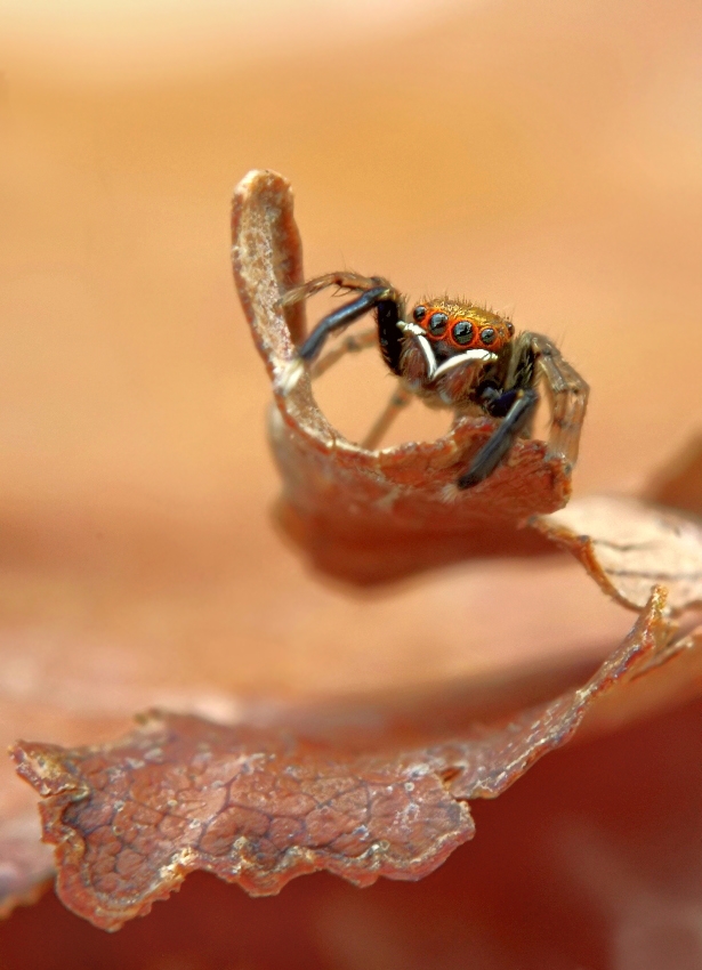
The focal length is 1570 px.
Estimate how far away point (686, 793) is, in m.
0.03
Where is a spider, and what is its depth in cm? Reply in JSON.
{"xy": [454, 365], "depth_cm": 3.4}
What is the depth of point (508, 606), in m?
0.04
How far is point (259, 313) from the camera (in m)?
0.03
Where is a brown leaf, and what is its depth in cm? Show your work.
Location: (282, 795)
Opposite edges: (49, 841), (666, 649)
Span in pixels = sqrt((666 - 49)**2 + (841 - 649)**2) = 646 px
True span ~ 1.1 cm
Distance from the camera = focal length * true span / span in pixels = 1570 * 1.1 / 646 = 2.7 cm
